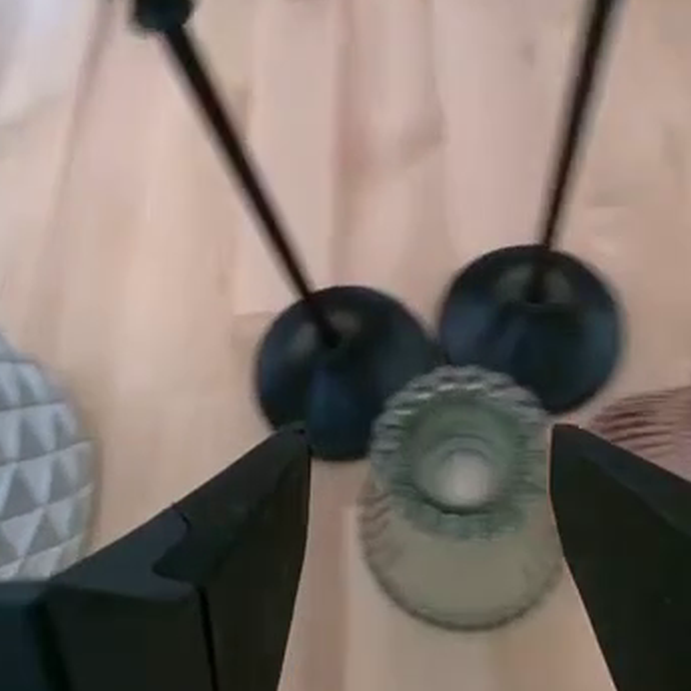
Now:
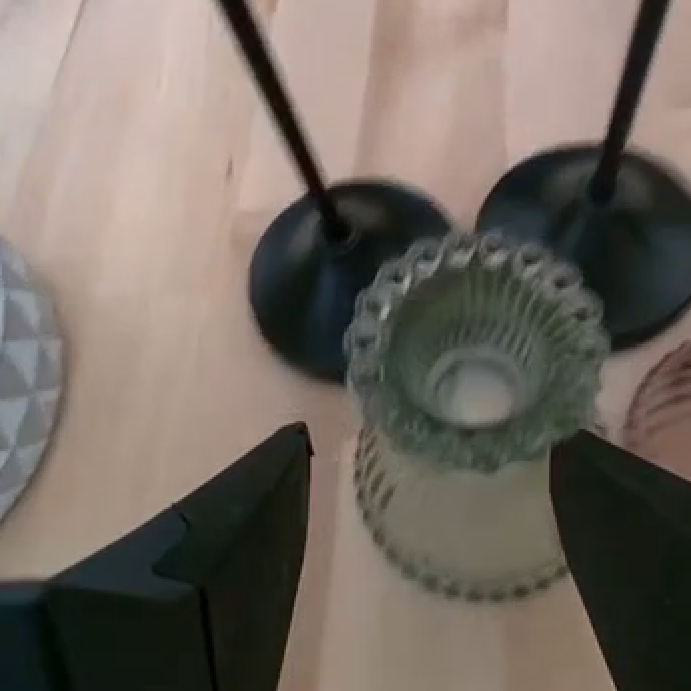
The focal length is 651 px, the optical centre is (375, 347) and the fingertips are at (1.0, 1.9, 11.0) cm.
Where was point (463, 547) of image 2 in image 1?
[456, 593]
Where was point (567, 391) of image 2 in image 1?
[528, 480]
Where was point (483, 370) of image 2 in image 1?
[467, 458]
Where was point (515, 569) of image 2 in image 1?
[499, 606]
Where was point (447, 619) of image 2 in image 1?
[446, 646]
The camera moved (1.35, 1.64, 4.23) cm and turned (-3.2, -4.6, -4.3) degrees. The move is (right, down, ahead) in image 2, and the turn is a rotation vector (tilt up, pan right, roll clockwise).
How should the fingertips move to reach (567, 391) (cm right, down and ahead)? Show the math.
In image 1: (528, 480)
Lens distortion: small
Without the rotation = (528, 480) rotated by (3.2, 4.6, 4.3) degrees = (573, 458)
Shift in y = 458 - 391 = 67 px
Pixels from centre = 458 - 347 = 111 px
Depth = (focal length * move down - pixels from centre * move ahead) / shift = (651 * 1.64 - 111 * 4.23) / 67 = (1067.64 - 469.53) / 67 = 598.11 / 67 = 8.9 cm
Right of the camera = (x - centre x) * depth / focal length = (567 - 375) * 8.9 / 651 = 2.6 cm
Down from the camera = (y - centre y) * depth / focal length = (391 - 347) * 8.9 / 651 = 0.6 cm
From the fingertips = (right, down, depth) - fingertips = (2.6, 0.6, 8.9) - (1.0, 1.9, 11.0) = (1.6, -1.3, -2.1) cm
Would the fingertips close on that exact spot? no
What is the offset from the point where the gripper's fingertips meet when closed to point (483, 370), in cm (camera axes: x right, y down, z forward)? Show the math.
In image 1: (467, 458)
Lens distortion: small
Without the rotation = (467, 458) rotated by (3.2, 4.6, 4.3) degrees = (513, 431)
Shift in y = 431 - 370 = 61 px
Pixels from centre = 431 - 347 = 84 px
Depth = (focal length * move down - pixels from centre * move ahead) / shift = (651 * 1.64 - 84 * 4.23) / 61 = (1067.64 - 355.32) / 61 = 712.32 / 61 = 11.7 cm
Right of the camera = (x - centre x) * depth / focal length = (483 - 375) * 11.7 / 651 = 1.9 cm
Down from the camera = (y - centre y) * depth / focal length = (370 - 347) * 11.7 / 651 = 0.4 cm
From the fingertips = (right, down, depth) - fingertips = (1.9, 0.4, 11.7) - (1.0, 1.9, 11.0) = (0.9, -1.5, 0.7) cm
Would the fingertips close on that exact spot? maybe
